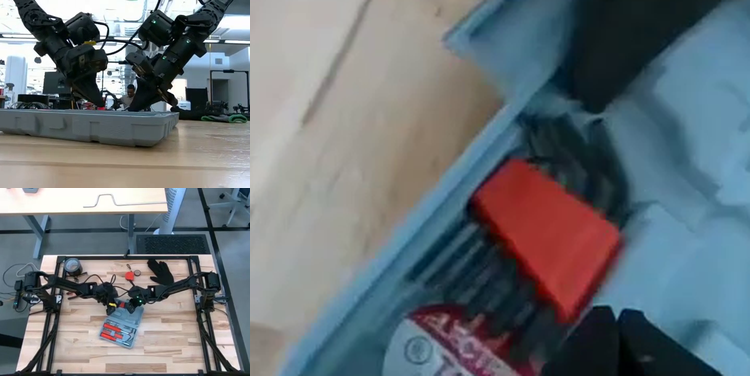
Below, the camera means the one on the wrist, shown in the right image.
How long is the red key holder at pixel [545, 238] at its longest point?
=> At its longest, the red key holder at pixel [545, 238] measures roughly 37 mm.
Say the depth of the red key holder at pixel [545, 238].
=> Judging by eye, the red key holder at pixel [545, 238] is 121 mm from the camera.
